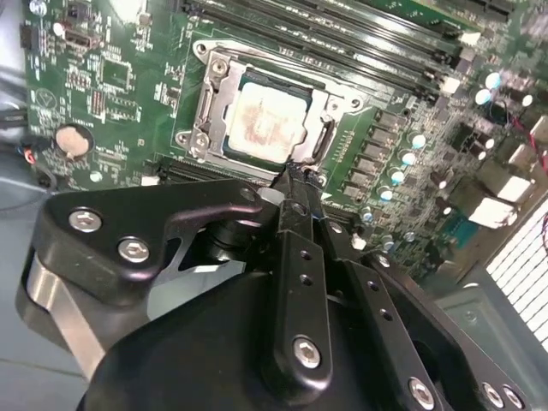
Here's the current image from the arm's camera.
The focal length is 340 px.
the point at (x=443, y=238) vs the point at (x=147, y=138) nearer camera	The point at (x=147, y=138).
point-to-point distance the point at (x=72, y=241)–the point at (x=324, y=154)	17 centimetres.
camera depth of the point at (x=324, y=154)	21 centimetres.
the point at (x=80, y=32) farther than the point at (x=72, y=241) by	11 centimetres.
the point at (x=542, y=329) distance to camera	17 centimetres.
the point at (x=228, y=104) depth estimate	20 centimetres.
